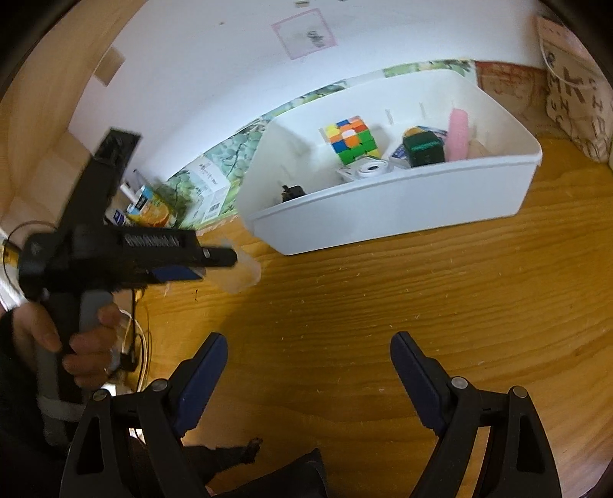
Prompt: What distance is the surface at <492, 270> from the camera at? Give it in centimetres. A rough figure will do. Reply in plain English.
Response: About 16 centimeters.

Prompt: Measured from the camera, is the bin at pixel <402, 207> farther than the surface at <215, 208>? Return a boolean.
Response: false

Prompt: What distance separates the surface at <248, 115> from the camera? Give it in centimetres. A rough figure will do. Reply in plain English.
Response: Somewhere near 33 centimeters.

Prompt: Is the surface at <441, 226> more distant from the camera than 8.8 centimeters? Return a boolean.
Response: true

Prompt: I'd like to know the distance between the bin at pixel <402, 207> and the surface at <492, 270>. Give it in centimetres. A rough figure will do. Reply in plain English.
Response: 10 centimeters

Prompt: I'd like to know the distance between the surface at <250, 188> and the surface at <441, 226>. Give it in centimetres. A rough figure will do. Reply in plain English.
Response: About 22 centimeters apart.

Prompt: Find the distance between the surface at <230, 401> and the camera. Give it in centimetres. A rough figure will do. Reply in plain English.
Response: The depth is 22 centimeters.

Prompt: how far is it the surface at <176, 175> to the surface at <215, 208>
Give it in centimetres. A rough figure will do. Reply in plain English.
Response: Close to 16 centimeters.

